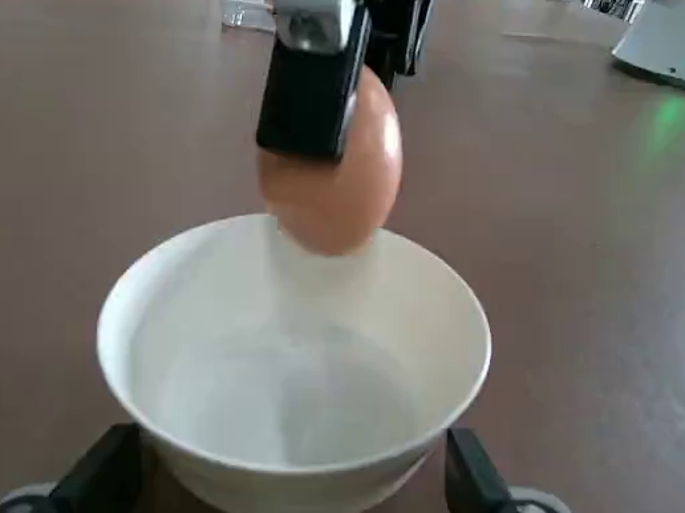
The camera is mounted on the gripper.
Specify the displacement of the fingertips to the brown egg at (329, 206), resolved along the gripper's left-right, up-down and forward-back axes. [cm]
1.0 to the right, 6.8 up, 1.3 forward
Distance the end effector must still advance to draw even with the white bowl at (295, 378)? [cm] Leave out the unit.
3.4
Up-down offset from the TCP line to the white bowl, per the wrist camera? [cm]
0.5 up
